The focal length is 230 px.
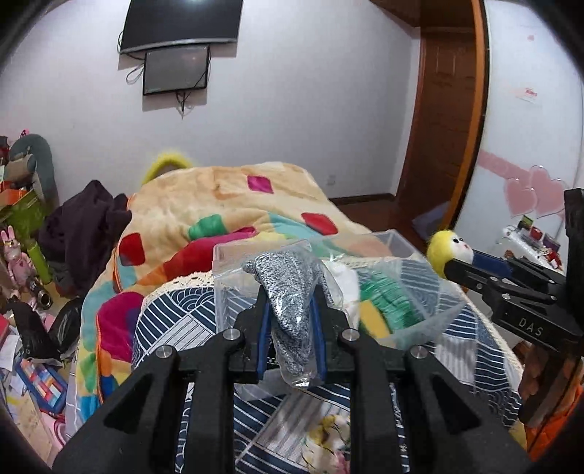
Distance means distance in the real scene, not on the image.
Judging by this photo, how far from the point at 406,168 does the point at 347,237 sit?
2.152 metres

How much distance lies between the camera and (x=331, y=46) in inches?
47.73

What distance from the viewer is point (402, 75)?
1.565 meters

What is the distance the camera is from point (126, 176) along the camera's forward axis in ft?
3.686

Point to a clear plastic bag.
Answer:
[288, 288]

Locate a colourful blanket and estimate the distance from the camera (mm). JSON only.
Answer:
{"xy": [226, 212], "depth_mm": 556}

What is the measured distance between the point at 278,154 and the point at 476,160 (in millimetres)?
1332

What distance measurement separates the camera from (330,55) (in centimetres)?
125.3

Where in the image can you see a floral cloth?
(329,445)

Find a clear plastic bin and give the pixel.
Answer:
(234, 277)

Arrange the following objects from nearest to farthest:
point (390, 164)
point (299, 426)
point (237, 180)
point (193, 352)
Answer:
1. point (193, 352)
2. point (299, 426)
3. point (237, 180)
4. point (390, 164)

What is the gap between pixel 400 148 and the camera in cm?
202.2

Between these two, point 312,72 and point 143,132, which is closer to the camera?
point 143,132

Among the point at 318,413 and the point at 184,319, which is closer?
the point at 318,413

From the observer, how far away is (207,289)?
11.05 inches

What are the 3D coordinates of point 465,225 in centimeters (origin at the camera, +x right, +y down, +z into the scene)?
(103.4, -6.5, 105.0)

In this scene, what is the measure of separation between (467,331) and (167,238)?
65.2 cm

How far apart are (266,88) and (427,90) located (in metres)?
1.531

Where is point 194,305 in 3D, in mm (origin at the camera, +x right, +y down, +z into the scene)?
(-123, 87, 253)

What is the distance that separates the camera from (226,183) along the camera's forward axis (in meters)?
0.689

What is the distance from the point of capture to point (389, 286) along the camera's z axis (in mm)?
267
